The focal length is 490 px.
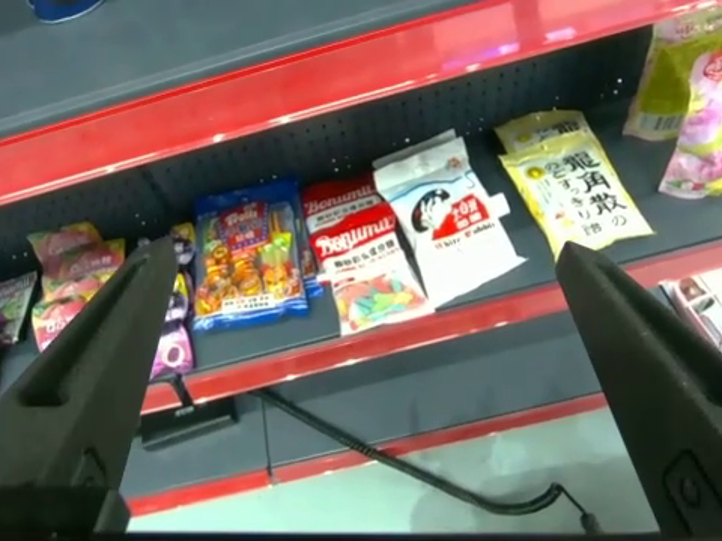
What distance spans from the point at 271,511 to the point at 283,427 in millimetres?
172

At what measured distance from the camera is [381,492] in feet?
3.179

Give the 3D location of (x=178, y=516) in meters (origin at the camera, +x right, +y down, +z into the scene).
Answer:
(-0.378, 0.508, 0.980)

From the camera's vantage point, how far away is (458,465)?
988mm

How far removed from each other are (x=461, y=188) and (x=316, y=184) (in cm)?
23.3

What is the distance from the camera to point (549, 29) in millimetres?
313

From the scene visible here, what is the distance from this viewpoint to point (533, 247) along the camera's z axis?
67.2 cm

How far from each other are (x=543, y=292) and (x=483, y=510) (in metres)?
0.518

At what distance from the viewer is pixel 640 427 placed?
3.76 inches

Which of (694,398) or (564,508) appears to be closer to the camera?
(694,398)

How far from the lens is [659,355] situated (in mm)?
91

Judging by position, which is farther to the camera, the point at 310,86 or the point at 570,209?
the point at 570,209

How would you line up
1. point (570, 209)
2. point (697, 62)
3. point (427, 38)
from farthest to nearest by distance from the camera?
point (570, 209), point (697, 62), point (427, 38)

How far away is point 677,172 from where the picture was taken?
2.183 feet

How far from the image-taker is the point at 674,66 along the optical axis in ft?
2.124

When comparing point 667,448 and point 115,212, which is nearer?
point 667,448

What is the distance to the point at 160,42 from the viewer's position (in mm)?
332

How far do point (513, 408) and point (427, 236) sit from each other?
465 mm

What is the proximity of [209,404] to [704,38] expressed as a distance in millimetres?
982

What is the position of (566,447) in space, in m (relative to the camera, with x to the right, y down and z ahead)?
(0.402, 0.350, 0.987)

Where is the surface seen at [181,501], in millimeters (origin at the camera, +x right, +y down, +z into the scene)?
(-364, 467, 961)

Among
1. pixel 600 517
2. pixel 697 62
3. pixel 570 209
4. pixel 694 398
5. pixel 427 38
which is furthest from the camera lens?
pixel 600 517

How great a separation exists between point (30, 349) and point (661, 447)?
2.726 ft
